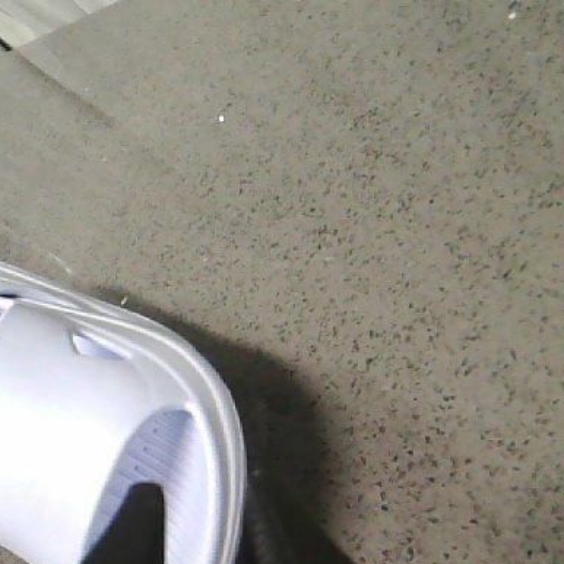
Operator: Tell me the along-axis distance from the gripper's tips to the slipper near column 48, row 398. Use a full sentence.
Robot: The forward distance from the fingertips along the approach axis to the slipper near column 48, row 398 is 13.1 cm.
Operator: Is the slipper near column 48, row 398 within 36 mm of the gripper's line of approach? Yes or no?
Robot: no
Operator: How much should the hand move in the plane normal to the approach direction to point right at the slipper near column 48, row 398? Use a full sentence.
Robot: Aligning the claw with the slipper near column 48, row 398 in the end effector's frame takes 5.4 cm left and 3.8 cm down.
